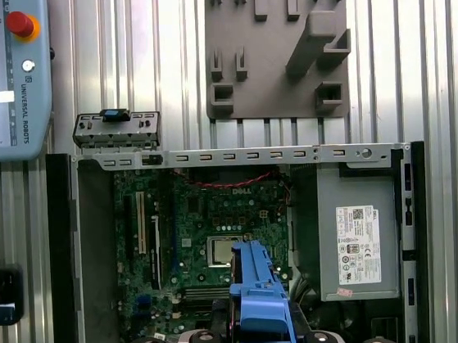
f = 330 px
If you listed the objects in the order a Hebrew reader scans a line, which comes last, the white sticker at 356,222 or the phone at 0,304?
the phone
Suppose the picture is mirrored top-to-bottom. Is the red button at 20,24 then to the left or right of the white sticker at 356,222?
left
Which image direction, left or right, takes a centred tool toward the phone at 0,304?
left
